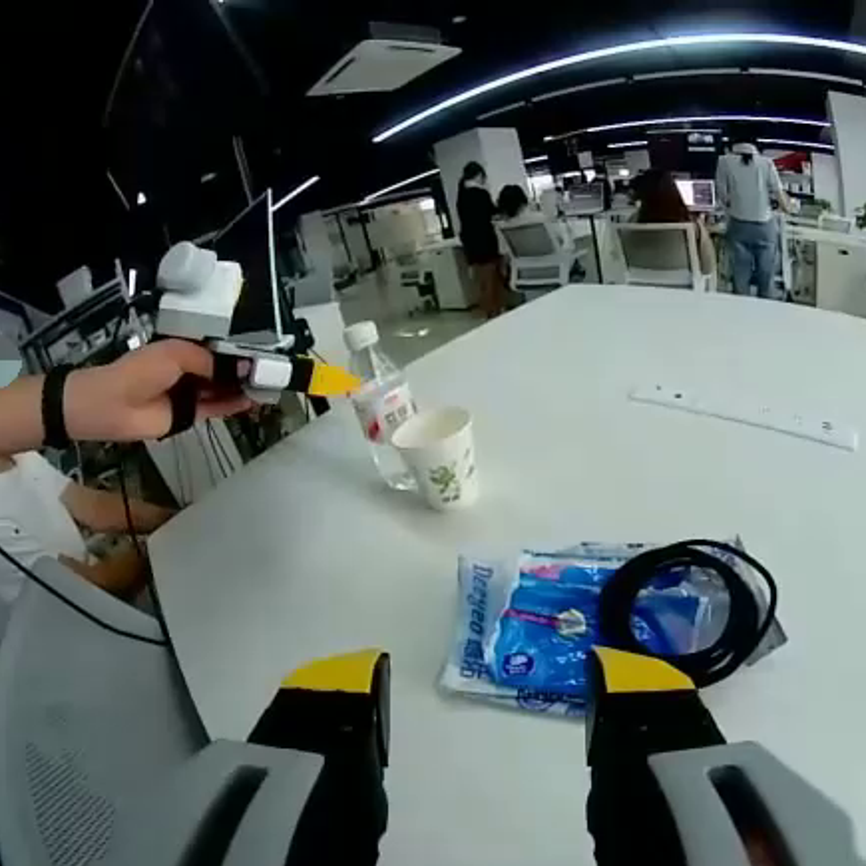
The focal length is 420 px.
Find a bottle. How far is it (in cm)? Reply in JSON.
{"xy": [383, 403], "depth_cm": 38.9}
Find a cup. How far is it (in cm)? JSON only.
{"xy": [444, 446], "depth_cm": 35.0}
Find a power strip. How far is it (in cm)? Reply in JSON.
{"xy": [821, 429], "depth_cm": 35.4}
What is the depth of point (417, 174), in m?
4.359
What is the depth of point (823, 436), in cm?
34.3
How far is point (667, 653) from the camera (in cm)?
19.6
